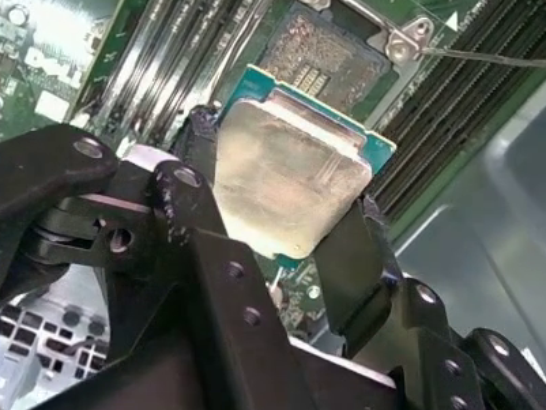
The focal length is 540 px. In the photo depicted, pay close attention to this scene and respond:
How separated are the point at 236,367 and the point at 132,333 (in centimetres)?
3.4

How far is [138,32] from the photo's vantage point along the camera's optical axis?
22.3 cm

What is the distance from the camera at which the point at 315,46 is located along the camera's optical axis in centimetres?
23.1

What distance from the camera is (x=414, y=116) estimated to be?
25.1 centimetres

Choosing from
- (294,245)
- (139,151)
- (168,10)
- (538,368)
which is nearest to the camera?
(139,151)

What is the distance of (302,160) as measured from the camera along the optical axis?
0.465 ft

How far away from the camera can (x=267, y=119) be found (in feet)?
0.44

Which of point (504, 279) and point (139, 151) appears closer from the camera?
point (139, 151)

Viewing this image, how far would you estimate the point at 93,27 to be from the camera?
22.5cm

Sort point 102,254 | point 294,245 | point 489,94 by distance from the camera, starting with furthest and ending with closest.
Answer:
1. point 489,94
2. point 294,245
3. point 102,254

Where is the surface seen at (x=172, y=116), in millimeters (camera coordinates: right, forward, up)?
(-46, 247, 41)

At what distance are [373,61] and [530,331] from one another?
124 mm

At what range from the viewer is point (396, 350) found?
10.3cm

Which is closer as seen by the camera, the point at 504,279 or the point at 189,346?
the point at 189,346

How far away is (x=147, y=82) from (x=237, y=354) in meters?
0.19

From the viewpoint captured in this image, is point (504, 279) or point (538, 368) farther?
point (504, 279)

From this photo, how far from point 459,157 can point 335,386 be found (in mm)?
207

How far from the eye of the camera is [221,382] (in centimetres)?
6.7

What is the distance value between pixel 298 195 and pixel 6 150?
7.9 centimetres

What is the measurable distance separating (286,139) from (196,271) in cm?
6.4

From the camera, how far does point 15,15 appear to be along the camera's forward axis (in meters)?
0.22

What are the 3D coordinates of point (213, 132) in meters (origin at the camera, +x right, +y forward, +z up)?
(-0.015, 0.137, 0.018)

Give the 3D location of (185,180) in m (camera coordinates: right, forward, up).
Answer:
(-0.018, 0.112, 0.005)
